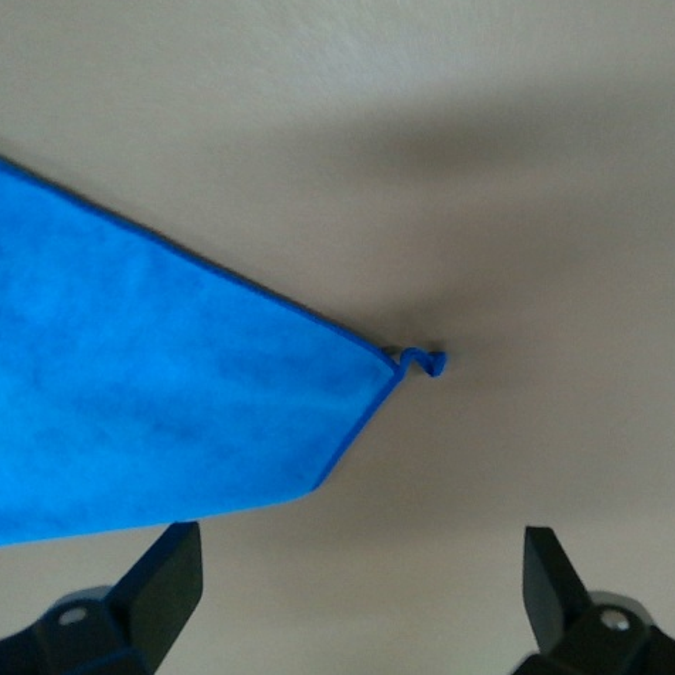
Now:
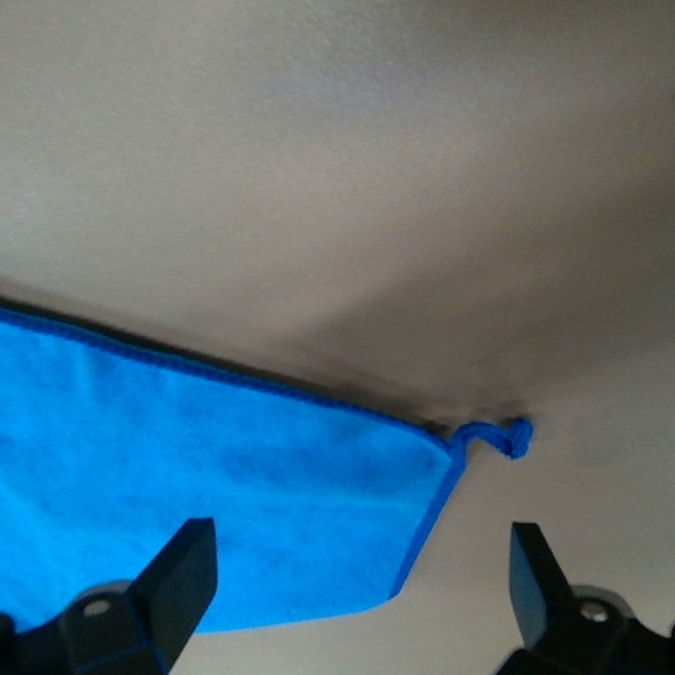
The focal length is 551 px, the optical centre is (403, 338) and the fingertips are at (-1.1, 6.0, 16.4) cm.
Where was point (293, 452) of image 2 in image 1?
[278, 359]
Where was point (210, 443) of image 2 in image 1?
[214, 344]
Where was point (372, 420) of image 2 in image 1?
[347, 339]
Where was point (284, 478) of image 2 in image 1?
[261, 379]
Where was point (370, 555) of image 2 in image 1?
[306, 451]
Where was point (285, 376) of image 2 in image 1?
[294, 300]
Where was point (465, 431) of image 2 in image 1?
[407, 354]
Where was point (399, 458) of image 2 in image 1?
[355, 372]
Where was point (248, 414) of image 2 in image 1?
[256, 324]
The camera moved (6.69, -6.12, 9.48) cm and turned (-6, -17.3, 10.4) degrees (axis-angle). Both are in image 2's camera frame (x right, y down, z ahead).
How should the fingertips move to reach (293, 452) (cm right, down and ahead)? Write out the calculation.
Match in image 1: (278, 359)
Lens distortion: small
Corrected for the turn = (278, 359) rotated by (6, 17.3, -10.4) degrees = (446, 308)
Parallax in x = 446 - 293 = 153 px
Pixels from centre = 446 - 403 = 43 px
Depth = (focal length · move right - pixels from centre · move ahead) / parallax = (551 · 6.69 - 43 · 9.48) / 153 = (3686.19 - 407.64) / 153 = 3278.55 / 153 = 21.4 cm
Right of the camera = (x - centre x) · depth / focal length = (293 - 403) · 21.4 / 551 = -4.3 cm
Down from the camera = (y - centre y) · depth / focal length = (452 - 338) · 21.4 / 551 = 4.4 cm
Offset = (right, down, depth) - fingertips = (-4.3, 4.4, 21.4) - (-1.1, 6.0, 16.4) = (-3.2, -1.6, 5.0) cm
If I closed now, would that point be between the fingertips? no
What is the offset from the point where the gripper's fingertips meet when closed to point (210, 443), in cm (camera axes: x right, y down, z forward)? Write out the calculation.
Match in image 1: (214, 344)
Lens distortion: small
Corrected for the turn = (214, 344) rotated by (6, 17.3, -10.4) degrees = (385, 305)
Parallax in x = 385 - 210 = 175 px
Pixels from centre = 385 - 403 = -18 px
Depth = (focal length · move right - pixels from centre · move ahead) / parallax = (551 · 6.69 - (-18) · 9.48) / 175 = (3686.19 - (-170.64)) / 175 = 3856.83 / 175 = 22.0 cm
Right of the camera = (x - centre x) · depth / focal length = (210 - 403) · 22.0 / 551 = -7.7 cm
Down from the camera = (y - centre y) · depth / focal length = (443 - 338) · 22.0 / 551 = 4.2 cm
Offset = (right, down, depth) - fingertips = (-7.7, 4.2, 22.0) - (-1.1, 6.0, 16.4) = (-6.6, -1.8, 5.6) cm
If I closed now, would that point be between the fingertips? no
